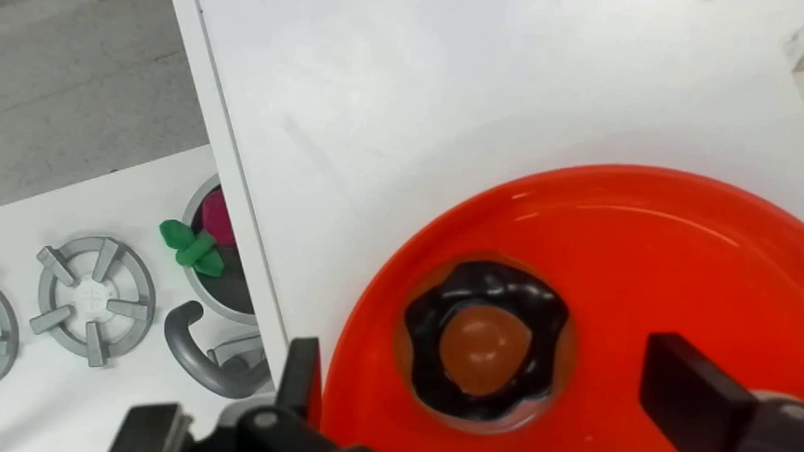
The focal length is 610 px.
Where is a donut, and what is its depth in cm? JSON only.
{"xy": [486, 347], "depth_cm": 20.3}
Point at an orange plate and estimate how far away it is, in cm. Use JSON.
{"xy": [649, 245], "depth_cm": 20.3}
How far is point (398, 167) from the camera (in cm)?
22.5
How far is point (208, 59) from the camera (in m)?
0.232
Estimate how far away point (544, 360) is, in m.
0.202
